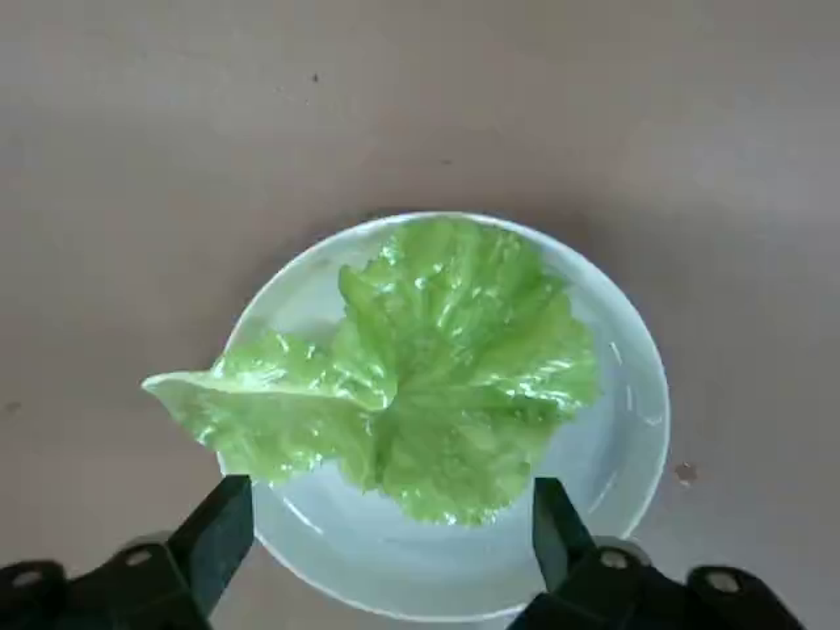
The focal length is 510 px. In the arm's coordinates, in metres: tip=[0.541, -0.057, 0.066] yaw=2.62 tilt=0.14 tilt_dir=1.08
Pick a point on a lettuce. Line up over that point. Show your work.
Lettuce: pixel (408, 373)
Going straight down, the gripper lands at: (403, 411)
Gap right in the picture ~ 0.002 m
Gap up in the picture ~ 0.017 m
Picture right, in the arm's axes = (cos(yaw), sin(yaw)) = (cos(2.62), sin(2.62)) = (-0.867, 0.498)
Picture up, in the arm's axes = (-sin(yaw), cos(yaw)) = (-0.498, -0.867)
Move = gap right * picture right + gap up * picture up = 0.002 * (-0.867, 0.498) + 0.017 * (-0.498, -0.867) = (-0.010, -0.014) m
Target = tip + move = (0.541, -0.057) + (-0.010, -0.014) = (0.531, -0.071) m
Distance to move = sqrt((-0.010)**2 + (-0.014)**2) = 0.017 m
Lined up already (within 0.02 m)? 0.017 < 0.02, so yes
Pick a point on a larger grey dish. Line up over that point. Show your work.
Larger grey dish: pixel (616, 421)
Going straight down, the gripper lands at: (403, 411)
Gap right in the picture ~ 0.088 m
Gap up in the picture ~ -0.007 m
Picture right, in the arm's axes = (cos(yaw), sin(yaw)) = (cos(2.62), sin(2.62)) = (-0.867, 0.498)
Picture up, in the arm's axes = (-sin(yaw), cos(yaw)) = (-0.498, -0.867)
Move = gap right * picture right + gap up * picture up = 0.088 * (-0.867, 0.498) + (-0.007) * (-0.498, -0.867) = (-0.073, 0.050) m
Target = tip + move = (0.541, -0.057) + (-0.073, 0.050) = (0.468, -0.007) m
Distance to move = sqrt((-0.073)**2 + 0.050**2) = 0.088 m
Lined up already (within 0.02 m)? 0.088 >= 0.02, so no
